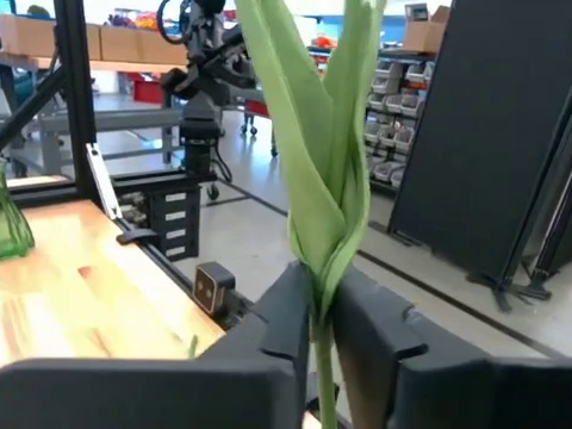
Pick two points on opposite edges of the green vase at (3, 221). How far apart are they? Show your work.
True span ≈ 13.4 cm
Endpoints: (2, 158), (5, 258)
Apparent span = √((5 − 2)² + (258 − 158)²) = 100 px
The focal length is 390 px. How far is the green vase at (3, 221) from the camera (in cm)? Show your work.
Distance from the camera = focal length × true span / apparent span = 390 × 13.4 / 100 = 52.3 cm
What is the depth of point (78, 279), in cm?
49.6
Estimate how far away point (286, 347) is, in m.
0.062
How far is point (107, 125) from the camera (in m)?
2.445
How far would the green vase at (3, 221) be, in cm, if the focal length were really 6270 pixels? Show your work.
Distance from the camera = focal length × true span / apparent span = 6270 × 13.4 / 100 = 840.2 cm
